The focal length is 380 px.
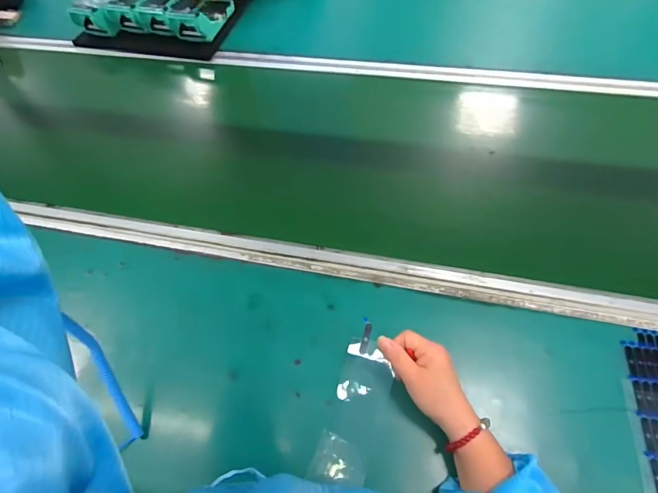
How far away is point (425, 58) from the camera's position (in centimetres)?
147.8

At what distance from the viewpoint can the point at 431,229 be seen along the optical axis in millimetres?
877

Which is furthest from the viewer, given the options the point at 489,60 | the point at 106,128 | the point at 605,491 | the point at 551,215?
the point at 489,60

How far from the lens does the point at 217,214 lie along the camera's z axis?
1272 mm

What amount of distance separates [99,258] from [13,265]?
0.42 meters

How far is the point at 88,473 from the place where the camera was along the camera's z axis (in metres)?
0.21

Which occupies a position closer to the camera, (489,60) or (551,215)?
(551,215)

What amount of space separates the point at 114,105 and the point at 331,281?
854mm

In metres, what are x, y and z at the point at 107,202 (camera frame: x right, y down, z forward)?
(-0.596, -0.118, 1.028)

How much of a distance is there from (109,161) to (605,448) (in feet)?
3.82

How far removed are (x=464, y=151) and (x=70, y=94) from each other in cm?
96.0

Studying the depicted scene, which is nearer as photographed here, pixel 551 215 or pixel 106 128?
pixel 551 215

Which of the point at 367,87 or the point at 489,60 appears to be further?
the point at 489,60

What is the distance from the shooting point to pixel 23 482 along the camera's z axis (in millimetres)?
150

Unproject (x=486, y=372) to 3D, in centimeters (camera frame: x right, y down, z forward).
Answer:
(19.3, 15.5, 46.9)

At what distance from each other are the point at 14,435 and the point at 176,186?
109.4 cm

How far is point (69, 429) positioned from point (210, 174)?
112.7 cm

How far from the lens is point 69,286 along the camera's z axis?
55.7cm

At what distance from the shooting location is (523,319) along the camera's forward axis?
48.4cm

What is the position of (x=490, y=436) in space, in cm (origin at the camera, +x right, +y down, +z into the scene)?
(16.4, 19.4, 39.0)

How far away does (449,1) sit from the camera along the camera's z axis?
137.5cm

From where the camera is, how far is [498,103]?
75.9 cm

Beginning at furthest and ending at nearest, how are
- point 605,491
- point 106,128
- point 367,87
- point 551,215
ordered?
point 106,128
point 367,87
point 551,215
point 605,491
